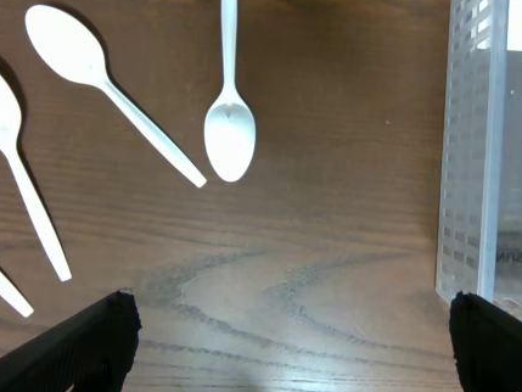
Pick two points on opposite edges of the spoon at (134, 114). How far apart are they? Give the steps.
Actual size ~ 17.4 cm
Endpoints: (29, 9), (203, 183)
Size in the image = sqrt((203 - 29)**2 + (183 - 9)**2) = 246 px
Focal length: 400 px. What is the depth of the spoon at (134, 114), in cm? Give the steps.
Distance from the camera = focal length * actual size / size in the image = 400 * 17.4 / 246 = 28.3 cm
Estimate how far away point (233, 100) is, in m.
0.29
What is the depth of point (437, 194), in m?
0.30
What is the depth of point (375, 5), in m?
0.30
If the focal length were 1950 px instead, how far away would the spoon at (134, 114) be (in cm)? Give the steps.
Distance from the camera = focal length * actual size / size in the image = 1950 * 17.4 / 246 = 137.9 cm
